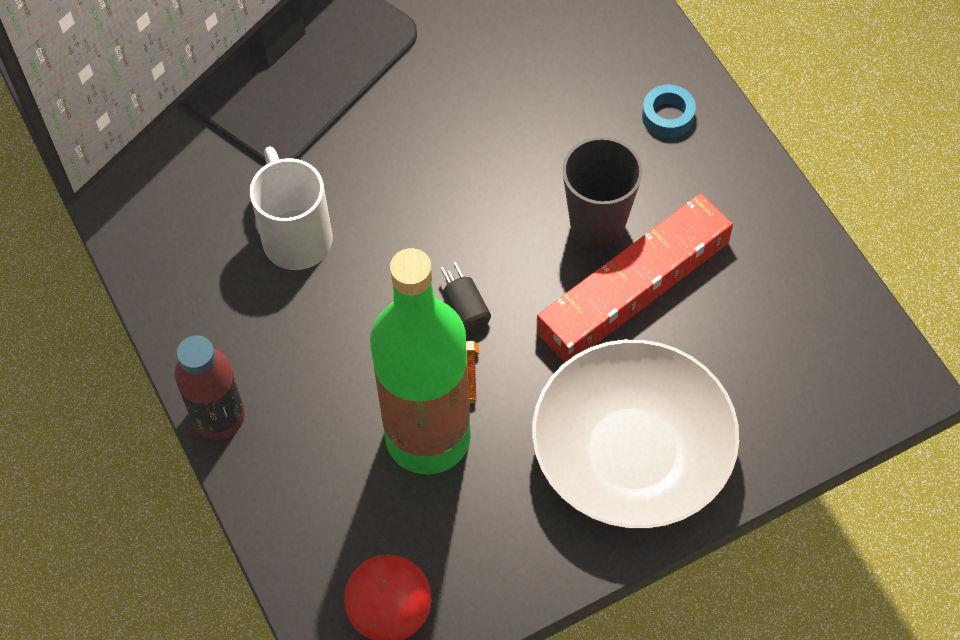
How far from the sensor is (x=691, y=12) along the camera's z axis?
246.6cm

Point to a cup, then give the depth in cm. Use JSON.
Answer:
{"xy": [600, 181], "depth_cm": 157.1}

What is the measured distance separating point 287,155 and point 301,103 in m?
0.062

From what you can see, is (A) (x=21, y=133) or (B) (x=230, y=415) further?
(A) (x=21, y=133)

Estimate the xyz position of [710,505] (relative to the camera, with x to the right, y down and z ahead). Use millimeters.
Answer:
(200, 161, 1460)

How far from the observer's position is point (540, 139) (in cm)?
164.2

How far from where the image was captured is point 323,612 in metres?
1.420

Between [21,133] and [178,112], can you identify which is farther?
[21,133]

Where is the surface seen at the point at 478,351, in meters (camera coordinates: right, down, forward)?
(-0.001, 0.029, 1.524)

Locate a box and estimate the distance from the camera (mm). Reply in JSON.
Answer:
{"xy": [634, 278], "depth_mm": 1526}

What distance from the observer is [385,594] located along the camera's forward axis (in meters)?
1.358

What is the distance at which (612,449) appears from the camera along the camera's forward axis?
148.2 cm

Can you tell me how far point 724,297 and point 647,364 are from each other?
11.4 centimetres

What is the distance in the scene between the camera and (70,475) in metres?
2.135

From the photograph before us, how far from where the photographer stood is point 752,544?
2.078m

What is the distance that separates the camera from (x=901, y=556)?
2068mm

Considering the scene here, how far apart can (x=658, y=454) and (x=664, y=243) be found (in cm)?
19.9

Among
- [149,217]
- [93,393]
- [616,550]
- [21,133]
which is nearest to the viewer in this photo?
[616,550]

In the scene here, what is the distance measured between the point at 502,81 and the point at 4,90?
1029 mm
